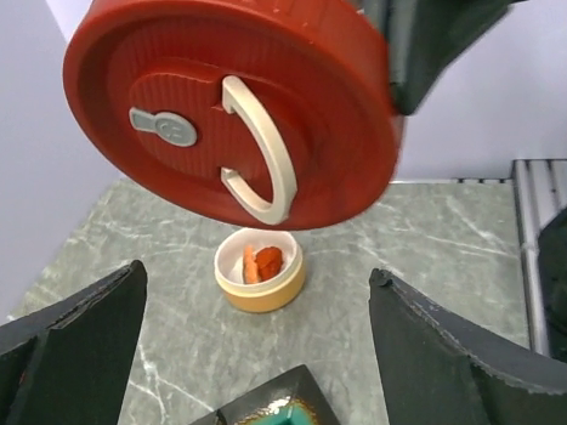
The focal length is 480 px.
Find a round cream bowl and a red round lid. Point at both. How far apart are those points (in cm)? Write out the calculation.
Round cream bowl: pixel (256, 298), depth ≈ 58.7 cm
Red round lid: pixel (224, 78), depth ≈ 13.9 cm
Offset in the image plane ≈ 13.6 cm
Depth offset = 58.7 − 13.9 = 44.8 cm
Distance = √(offset in the image plane² + depth offset²) = √(13.6² + 44.8²) = 46.8 cm
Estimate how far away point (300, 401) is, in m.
0.50
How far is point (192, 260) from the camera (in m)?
0.72
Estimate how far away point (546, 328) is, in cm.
51.3
